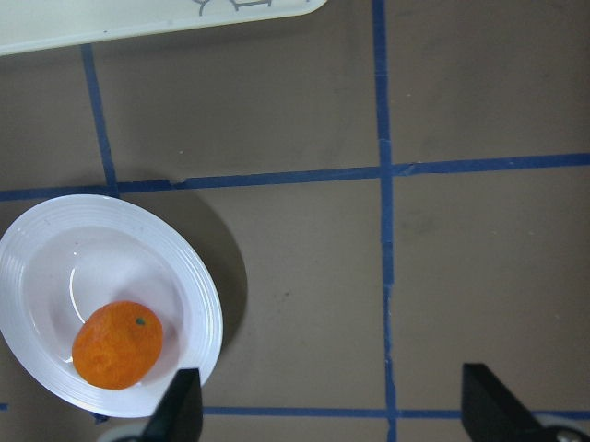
How far left/right must the TCP travel to sit in line with the orange, in cm? Leave out the unit. Positive means right.
Answer: -16.7
In end-effector terms, how much left/right and up/down until the tool tip points at the round plate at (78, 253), in cm? Leave out the unit. Positive means right and down.
Answer: -21.7, -0.6
After going 10 cm forward, am I still short of the round plate?
Answer: Yes
